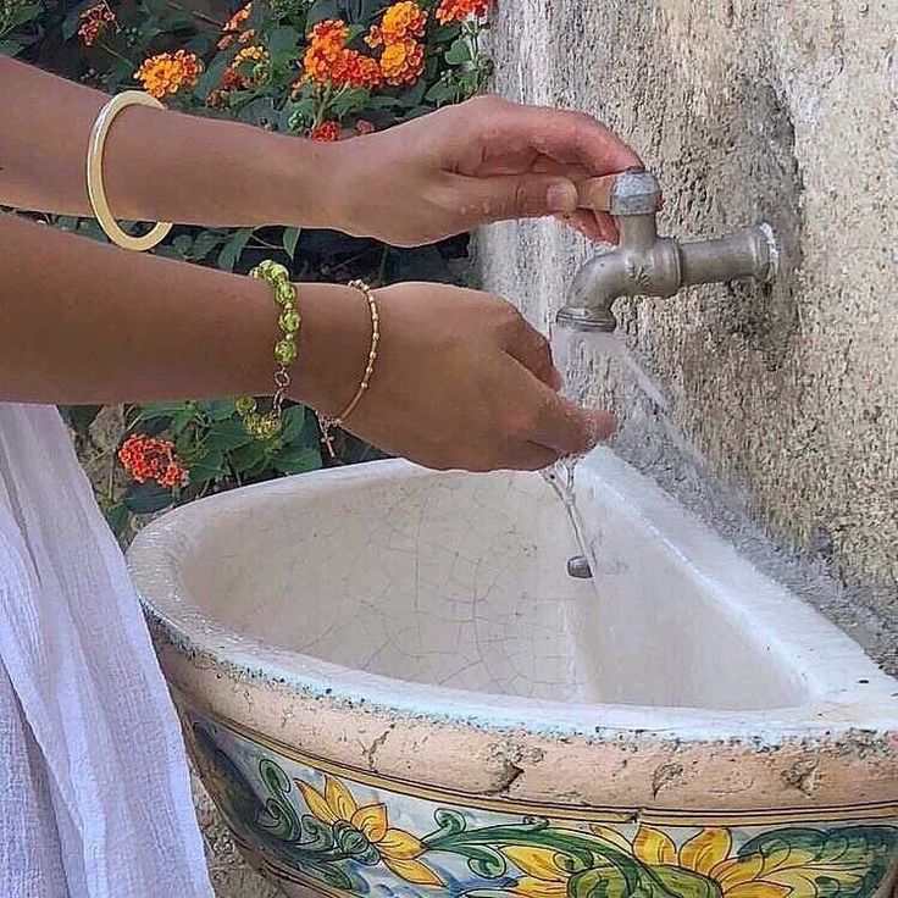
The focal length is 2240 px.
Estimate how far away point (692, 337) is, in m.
1.155
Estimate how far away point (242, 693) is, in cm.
90.8
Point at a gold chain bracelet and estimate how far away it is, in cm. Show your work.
Position in the image: (365, 377)
Endpoints: (331, 456), (373, 292)
Size in pixels = √((373 − 331)² + (456 − 292)²) = 169 px
Real size ≈ 7.4 cm
Depth = focal length × real size / size in pixels = 2240 × 7.4 / 169 = 98.1 cm
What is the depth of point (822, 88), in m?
0.968
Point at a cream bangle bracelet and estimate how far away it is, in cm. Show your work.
Position in the image: (98, 173)
Endpoints: (111, 99), (123, 248)
Size in pixels = √((123 − 111)² + (248 − 99)²) = 149 px
Real size ≈ 7.4 cm
Depth = focal length × real size / size in pixels = 2240 × 7.4 / 149 = 111.2 cm
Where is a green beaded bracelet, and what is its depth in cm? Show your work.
Position in the image: (281, 352)
Endpoints: (265, 438), (284, 267)
Size in pixels = √((284 − 265)² + (438 − 267)²) = 172 px
Real size ≈ 7.1 cm
Depth = focal length × real size / size in pixels = 2240 × 7.1 / 172 = 92.5 cm
